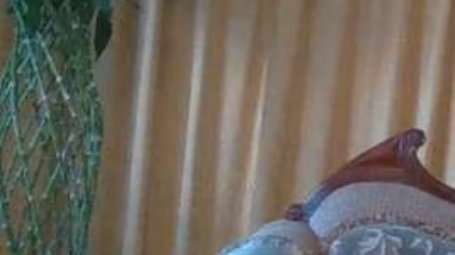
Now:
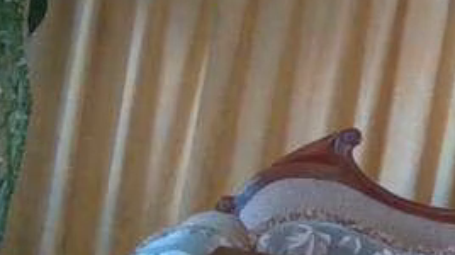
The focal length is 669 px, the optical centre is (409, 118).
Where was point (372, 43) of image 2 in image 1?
[429, 41]
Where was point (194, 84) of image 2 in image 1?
[256, 95]
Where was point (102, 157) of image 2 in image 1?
[173, 172]
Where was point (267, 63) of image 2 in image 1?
[325, 70]
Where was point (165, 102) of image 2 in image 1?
[229, 115]
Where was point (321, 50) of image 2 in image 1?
[378, 52]
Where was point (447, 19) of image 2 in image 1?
out of view
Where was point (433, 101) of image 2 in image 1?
out of view
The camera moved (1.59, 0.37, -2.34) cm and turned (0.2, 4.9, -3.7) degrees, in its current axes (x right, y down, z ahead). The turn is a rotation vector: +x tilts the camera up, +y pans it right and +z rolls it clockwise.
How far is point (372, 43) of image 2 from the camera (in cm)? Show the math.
Same point in image 1: (429, 41)
Lens distortion: small
With the camera's turn undone = (429, 41) rotated by (-0.2, -4.9, 3.7) degrees = (377, 43)
Parallax in x = 377 - 372 = 5 px, too small to triangulate
Depth ≈ 250.2 cm
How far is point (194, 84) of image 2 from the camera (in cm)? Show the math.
Same point in image 1: (256, 95)
Lens distortion: small
With the camera's turn undone = (256, 95) rotated by (-0.2, -4.9, 3.7) degrees = (196, 85)
Parallax in x = 196 - 194 = 2 px, too small to triangulate
Depth ≈ 248.0 cm
